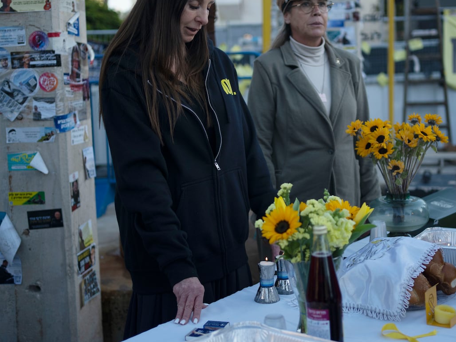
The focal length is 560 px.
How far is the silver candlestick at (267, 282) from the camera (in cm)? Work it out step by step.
Edge pixels: (267, 260), (267, 303)
Physical size ≈ 13.5 cm
Size in pixels = 303 − 260 = 43 px
Depth = focal length × physical size ÷ size in pixels = 560 × 13.5 ÷ 43 = 175.8 cm
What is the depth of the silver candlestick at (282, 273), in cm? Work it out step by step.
Edge pixels: (281, 252), (289, 294)
Physical size ≈ 14.0 cm
Size in pixels = √((289 − 281)² + (294 − 252)²) = 43 px
Depth = focal length × physical size ÷ size in pixels = 560 × 14.0 ÷ 43 = 182.3 cm
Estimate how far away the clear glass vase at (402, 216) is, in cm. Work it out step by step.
Edge pixels: (368, 217), (429, 215)
Physical size ≈ 24.6 cm
Size in pixels = √((429 − 368)² + (217 − 215)²) = 61 px
Depth = focal length × physical size ÷ size in pixels = 560 × 24.6 ÷ 61 = 225.8 cm
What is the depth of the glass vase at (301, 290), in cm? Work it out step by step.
Edge pixels: (304, 261), (304, 333)
Physical size ≈ 17.7 cm
Size in pixels = 333 − 261 = 72 px
Depth = focal length × physical size ÷ size in pixels = 560 × 17.7 ÷ 72 = 137.7 cm
